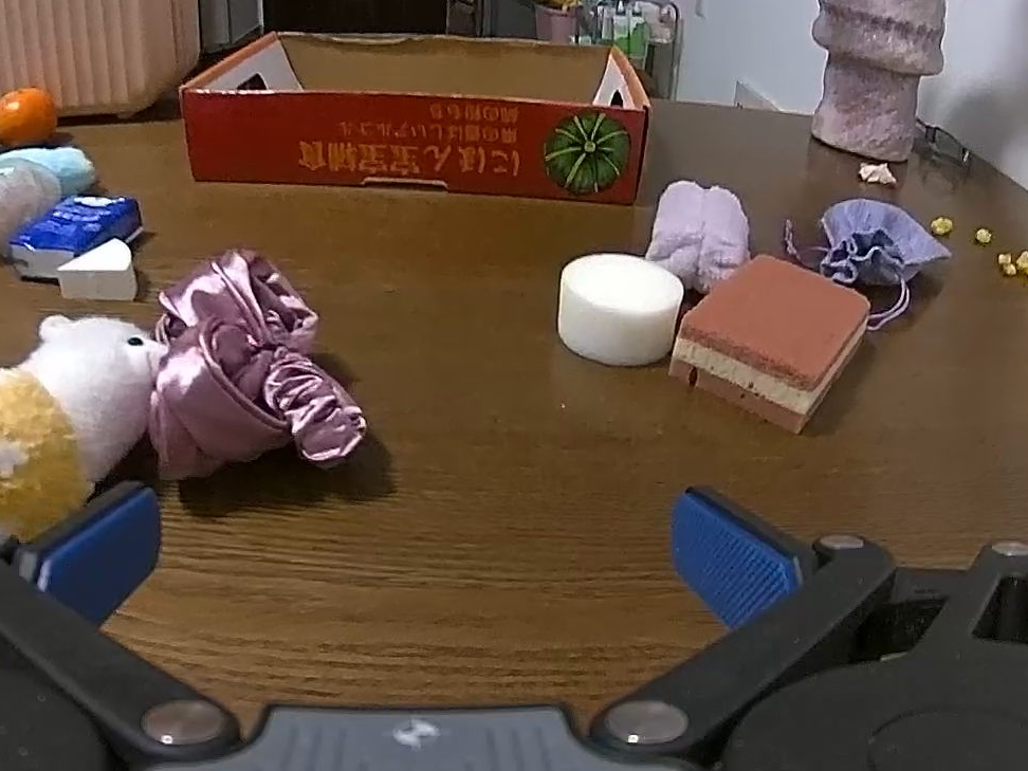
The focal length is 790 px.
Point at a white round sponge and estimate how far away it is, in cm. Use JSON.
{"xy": [621, 308], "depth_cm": 34.9}
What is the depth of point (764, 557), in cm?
9.9
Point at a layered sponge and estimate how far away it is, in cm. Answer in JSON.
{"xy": [772, 337], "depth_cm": 32.4}
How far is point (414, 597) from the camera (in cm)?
24.5
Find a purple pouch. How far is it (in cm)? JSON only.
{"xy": [873, 242], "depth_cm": 38.8}
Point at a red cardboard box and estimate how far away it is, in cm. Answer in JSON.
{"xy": [418, 152], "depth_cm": 52.7}
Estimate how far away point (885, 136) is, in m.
0.641
